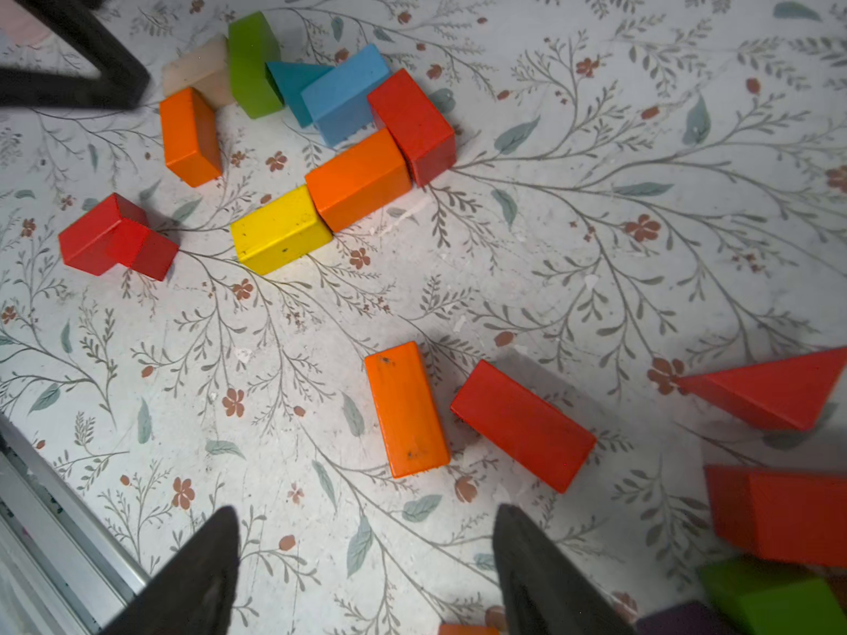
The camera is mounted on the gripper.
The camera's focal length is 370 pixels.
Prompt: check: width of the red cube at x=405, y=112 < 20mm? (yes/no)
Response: no

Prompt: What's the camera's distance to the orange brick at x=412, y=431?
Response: 183mm from the camera.

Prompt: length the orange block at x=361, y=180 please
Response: I'd put the orange block at x=361, y=180 at 60mm.

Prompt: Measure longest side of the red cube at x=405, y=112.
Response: My estimate is 66mm.

